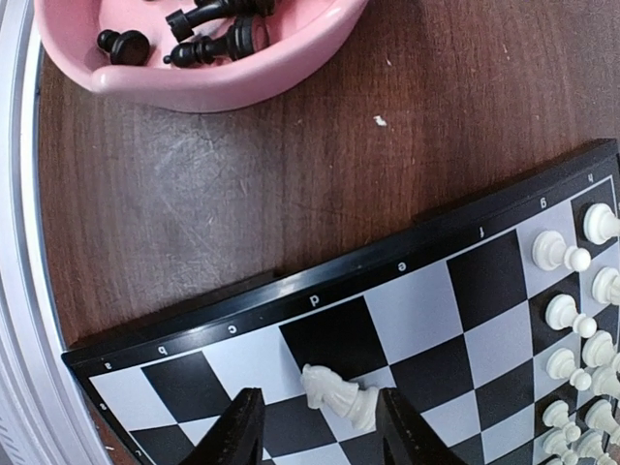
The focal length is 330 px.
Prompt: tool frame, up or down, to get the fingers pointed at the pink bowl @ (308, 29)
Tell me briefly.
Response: The gripper should go up.

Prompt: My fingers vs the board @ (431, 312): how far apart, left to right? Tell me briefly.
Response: Estimate: 4.0 centimeters right.

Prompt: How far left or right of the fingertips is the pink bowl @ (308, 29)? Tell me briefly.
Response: It's 0.3 centimeters left.

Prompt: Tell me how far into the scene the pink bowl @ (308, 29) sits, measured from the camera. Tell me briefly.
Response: The pink bowl @ (308, 29) sits about 7.2 centimeters away.

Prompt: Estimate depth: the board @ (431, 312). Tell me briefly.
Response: About 11.1 centimeters.

